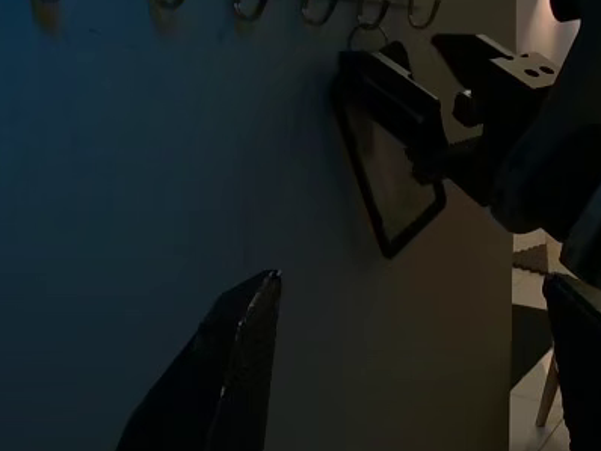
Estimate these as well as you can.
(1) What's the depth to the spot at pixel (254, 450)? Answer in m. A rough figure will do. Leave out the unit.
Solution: 0.09
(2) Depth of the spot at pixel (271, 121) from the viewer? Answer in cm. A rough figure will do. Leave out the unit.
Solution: 27
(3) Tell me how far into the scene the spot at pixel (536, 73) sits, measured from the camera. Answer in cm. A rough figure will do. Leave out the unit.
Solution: 25
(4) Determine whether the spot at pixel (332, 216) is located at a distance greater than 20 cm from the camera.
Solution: Yep.
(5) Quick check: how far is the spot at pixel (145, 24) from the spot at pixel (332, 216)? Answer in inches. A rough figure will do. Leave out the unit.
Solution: 5
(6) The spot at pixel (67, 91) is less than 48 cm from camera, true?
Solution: Yep.
